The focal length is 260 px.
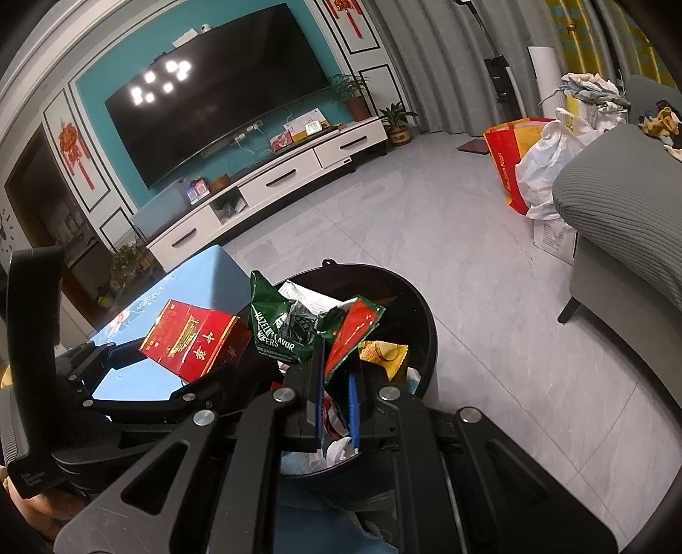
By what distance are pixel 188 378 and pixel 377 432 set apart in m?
0.129

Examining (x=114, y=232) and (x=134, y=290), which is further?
(x=114, y=232)

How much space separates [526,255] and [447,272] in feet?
0.921

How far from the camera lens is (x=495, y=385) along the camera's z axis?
0.466 metres

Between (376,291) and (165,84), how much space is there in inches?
87.87

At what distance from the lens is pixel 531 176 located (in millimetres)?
542

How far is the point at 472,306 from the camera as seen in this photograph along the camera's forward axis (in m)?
0.649

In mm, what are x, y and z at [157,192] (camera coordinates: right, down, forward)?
(-1447, -684, 1671)

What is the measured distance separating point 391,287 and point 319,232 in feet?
3.778

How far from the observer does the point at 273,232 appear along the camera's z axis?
1.623 m

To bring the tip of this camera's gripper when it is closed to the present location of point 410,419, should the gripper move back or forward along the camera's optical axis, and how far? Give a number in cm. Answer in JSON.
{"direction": "back", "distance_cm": 6.4}

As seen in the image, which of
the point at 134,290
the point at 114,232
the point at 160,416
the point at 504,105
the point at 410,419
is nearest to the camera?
the point at 410,419

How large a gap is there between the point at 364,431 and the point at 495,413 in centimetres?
53.5

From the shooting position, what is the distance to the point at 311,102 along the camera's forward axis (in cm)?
178.7

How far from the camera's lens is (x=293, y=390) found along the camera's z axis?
8.0cm

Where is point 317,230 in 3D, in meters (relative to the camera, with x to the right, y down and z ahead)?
(-0.107, -0.250, 1.382)

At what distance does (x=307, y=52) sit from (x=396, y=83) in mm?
878

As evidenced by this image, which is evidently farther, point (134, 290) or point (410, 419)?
point (134, 290)

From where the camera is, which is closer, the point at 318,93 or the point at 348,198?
the point at 348,198

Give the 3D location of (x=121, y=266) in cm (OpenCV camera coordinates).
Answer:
(-175.0, -8.8, 159.8)

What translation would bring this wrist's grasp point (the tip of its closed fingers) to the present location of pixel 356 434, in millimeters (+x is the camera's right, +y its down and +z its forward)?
(4, 9, -62)

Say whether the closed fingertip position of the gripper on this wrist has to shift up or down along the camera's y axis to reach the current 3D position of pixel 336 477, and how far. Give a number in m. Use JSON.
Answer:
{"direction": "down", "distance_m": 0.082}

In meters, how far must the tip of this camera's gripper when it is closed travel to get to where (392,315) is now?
0.130

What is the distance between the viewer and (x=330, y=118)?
74.64 inches

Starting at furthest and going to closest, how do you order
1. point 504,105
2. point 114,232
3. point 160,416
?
point 114,232 > point 504,105 > point 160,416

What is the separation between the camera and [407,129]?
199.3cm

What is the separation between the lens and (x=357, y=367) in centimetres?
9.5
